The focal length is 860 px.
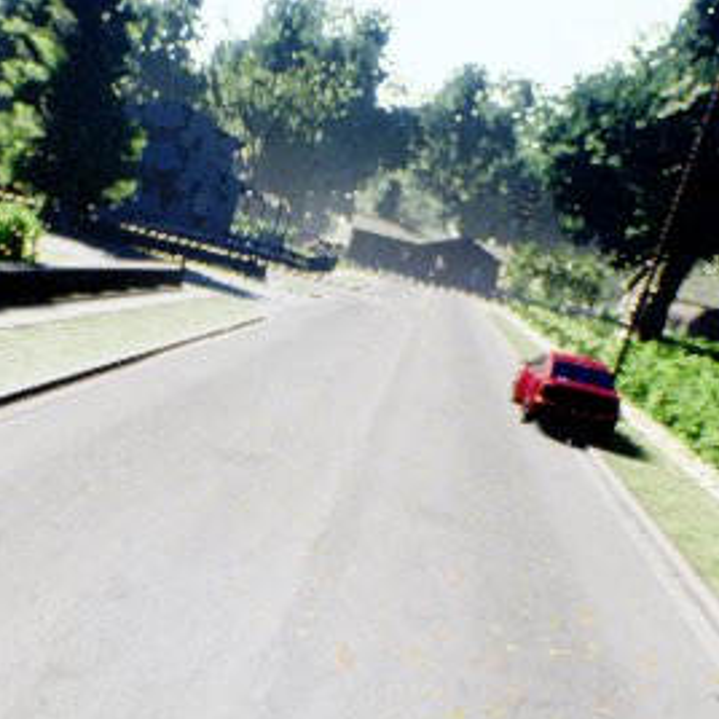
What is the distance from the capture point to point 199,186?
64.4m

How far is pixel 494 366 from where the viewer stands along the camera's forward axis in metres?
31.6

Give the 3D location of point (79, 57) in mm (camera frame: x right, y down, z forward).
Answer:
(-12998, -13529, 39930)

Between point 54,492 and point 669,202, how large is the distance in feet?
154

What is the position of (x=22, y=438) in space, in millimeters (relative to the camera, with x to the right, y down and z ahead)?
(-3846, 917, 9319)

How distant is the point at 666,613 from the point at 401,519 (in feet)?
10.0

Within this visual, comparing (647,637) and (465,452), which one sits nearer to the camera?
(647,637)

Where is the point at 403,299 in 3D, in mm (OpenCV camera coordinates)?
(2671, -3737, 60807)

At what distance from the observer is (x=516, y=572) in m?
9.53

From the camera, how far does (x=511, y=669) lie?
702cm

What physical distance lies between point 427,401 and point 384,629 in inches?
503

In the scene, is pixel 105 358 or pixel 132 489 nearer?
pixel 132 489

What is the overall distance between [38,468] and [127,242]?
121 feet

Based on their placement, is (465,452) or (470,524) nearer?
(470,524)

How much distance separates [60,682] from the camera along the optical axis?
4.90 metres

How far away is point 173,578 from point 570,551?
5909 mm

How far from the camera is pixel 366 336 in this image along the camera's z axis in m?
29.8

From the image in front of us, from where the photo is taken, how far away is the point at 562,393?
19326mm

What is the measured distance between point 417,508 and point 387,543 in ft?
5.64

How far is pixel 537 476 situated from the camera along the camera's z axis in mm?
14951

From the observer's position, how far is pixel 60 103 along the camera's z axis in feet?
137

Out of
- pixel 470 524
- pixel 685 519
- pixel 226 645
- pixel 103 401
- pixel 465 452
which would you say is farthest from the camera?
pixel 465 452

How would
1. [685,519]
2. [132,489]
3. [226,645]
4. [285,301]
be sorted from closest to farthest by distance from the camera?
1. [226,645]
2. [132,489]
3. [685,519]
4. [285,301]
